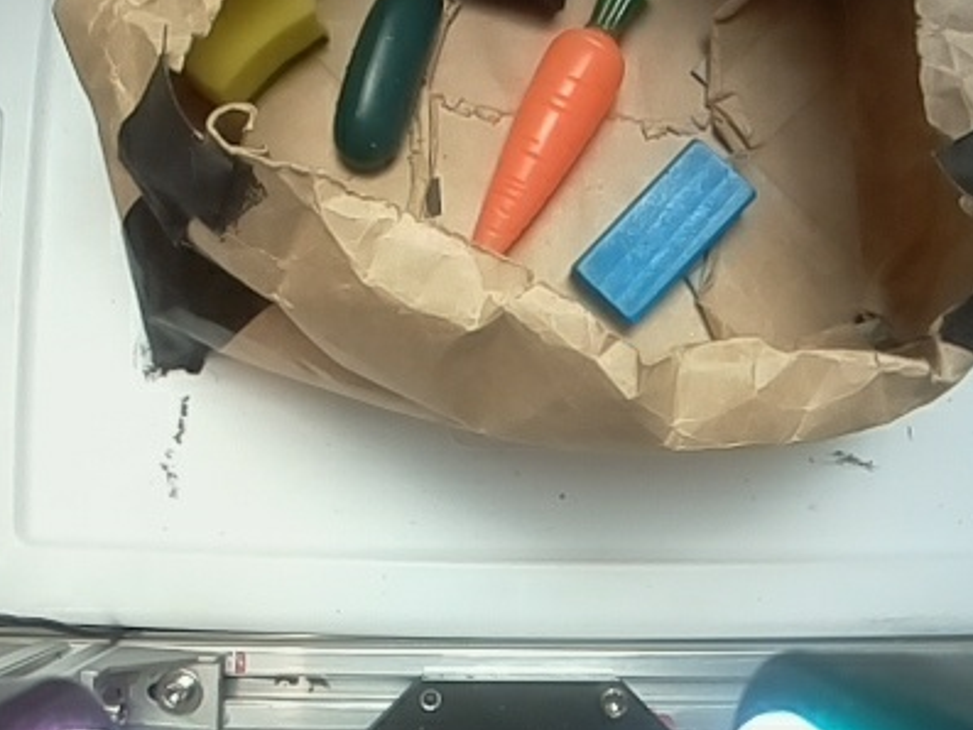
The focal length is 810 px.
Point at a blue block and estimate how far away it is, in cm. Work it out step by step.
Location: (665, 236)
Opposite edges: (601, 299), (729, 165)
Span in the image = sqrt((729 - 601)**2 + (299 - 165)**2) = 185 px
Actual span ~ 6.2 cm
Depth = focal length * actual span / span in the image = 810 * 6.2 / 185 = 27.1 cm
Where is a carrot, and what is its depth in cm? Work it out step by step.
Location: (555, 138)
Opposite edges: (530, 84), (605, 120)
Span in the image = sqrt((605 - 530)**2 + (120 - 84)**2) = 83 px
Actual span ~ 2.8 cm
Depth = focal length * actual span / span in the image = 810 * 2.8 / 83 = 27.3 cm
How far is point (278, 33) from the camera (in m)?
0.269
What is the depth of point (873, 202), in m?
0.280
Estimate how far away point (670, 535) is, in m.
0.276
